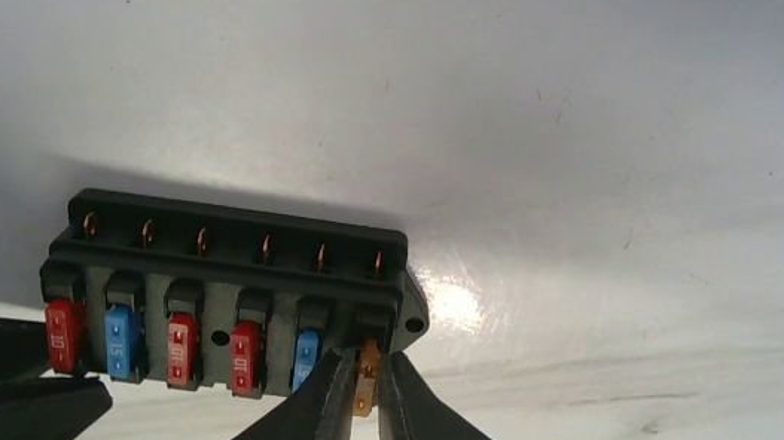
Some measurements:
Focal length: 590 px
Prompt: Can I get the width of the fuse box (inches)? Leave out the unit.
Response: 1.9

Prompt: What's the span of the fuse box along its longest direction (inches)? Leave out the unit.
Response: 4.0

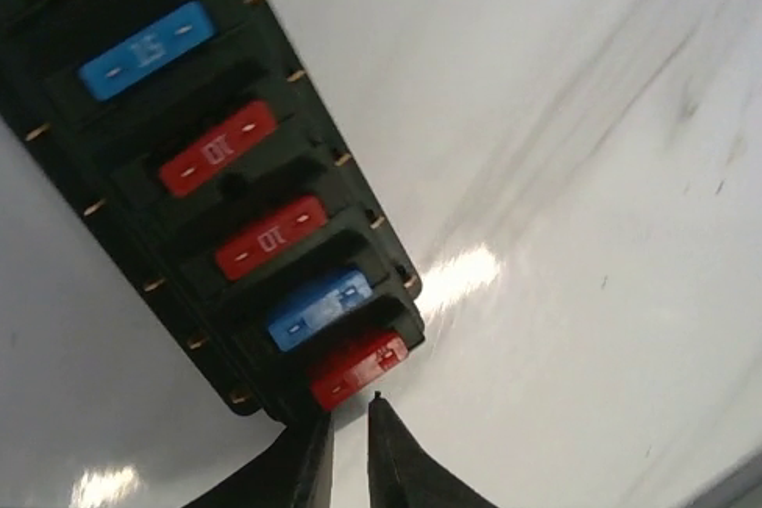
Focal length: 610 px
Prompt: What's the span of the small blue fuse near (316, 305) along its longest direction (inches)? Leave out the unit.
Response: 0.9

